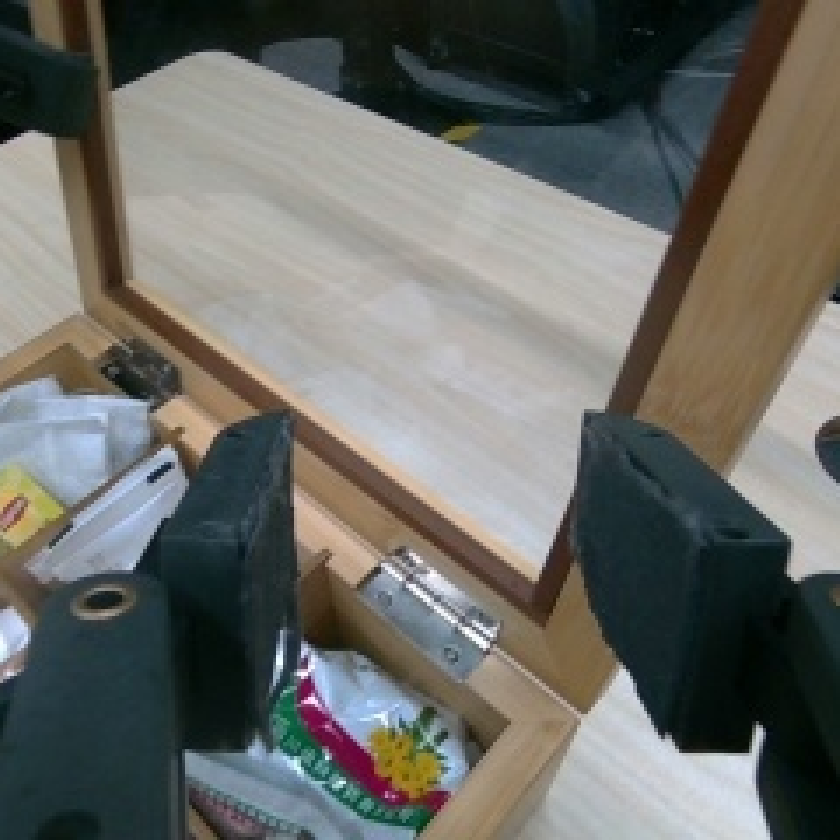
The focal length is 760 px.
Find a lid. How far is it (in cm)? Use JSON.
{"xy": [411, 295], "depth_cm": 19.0}
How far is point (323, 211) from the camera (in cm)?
19.9
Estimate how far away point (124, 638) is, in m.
0.063
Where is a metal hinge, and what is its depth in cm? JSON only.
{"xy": [428, 610], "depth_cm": 20.6}
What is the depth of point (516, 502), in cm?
18.8
